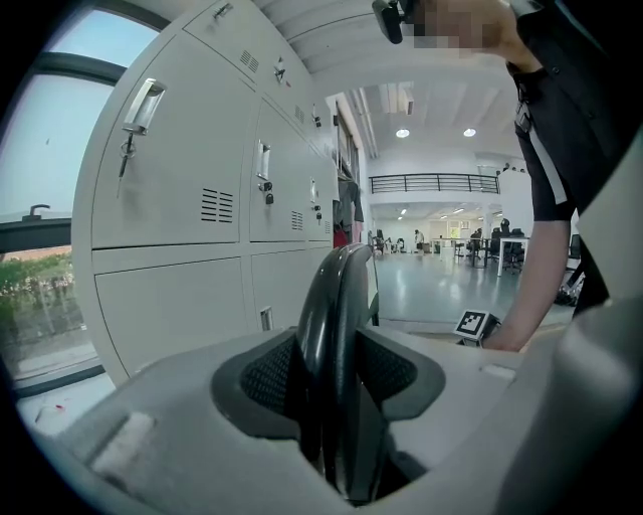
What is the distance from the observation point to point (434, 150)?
4689 mm

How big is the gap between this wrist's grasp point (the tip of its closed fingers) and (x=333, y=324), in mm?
15

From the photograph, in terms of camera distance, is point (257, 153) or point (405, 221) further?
point (405, 221)

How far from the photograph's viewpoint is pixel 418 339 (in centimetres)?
7.9

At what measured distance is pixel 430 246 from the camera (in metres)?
5.12

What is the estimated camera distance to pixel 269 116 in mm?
338

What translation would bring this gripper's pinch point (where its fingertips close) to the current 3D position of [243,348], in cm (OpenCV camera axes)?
(-5.3, 0.0, -3.8)

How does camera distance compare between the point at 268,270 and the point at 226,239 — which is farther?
the point at 268,270

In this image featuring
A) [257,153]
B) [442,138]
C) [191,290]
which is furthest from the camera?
[442,138]

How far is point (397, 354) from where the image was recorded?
67mm

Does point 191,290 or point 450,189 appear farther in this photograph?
point 450,189

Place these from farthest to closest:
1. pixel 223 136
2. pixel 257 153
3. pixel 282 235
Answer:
pixel 282 235 > pixel 257 153 > pixel 223 136

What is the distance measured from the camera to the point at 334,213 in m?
1.50

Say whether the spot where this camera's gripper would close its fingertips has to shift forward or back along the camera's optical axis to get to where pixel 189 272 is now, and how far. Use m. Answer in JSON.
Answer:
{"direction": "forward", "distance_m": 0.090}

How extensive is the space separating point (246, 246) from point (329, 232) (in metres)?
0.53

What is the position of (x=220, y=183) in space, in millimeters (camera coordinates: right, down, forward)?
(-200, -136, 246)

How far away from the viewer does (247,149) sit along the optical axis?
0.29m

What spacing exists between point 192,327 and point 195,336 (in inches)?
0.72

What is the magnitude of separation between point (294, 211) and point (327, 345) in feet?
1.52

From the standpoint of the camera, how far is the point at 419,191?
5.59 meters

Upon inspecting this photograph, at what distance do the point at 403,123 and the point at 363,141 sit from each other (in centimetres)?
172.2

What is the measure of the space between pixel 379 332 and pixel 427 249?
21.085 feet

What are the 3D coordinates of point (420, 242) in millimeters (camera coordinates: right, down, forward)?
(3755, -416, 5332)

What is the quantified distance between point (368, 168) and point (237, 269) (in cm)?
753.0

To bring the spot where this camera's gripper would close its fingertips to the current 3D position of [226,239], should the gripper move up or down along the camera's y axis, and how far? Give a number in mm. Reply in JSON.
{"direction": "up", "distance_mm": 80}

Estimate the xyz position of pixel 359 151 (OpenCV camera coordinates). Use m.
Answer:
(1.461, -4.255, 5.539)

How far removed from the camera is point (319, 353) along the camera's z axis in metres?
0.09
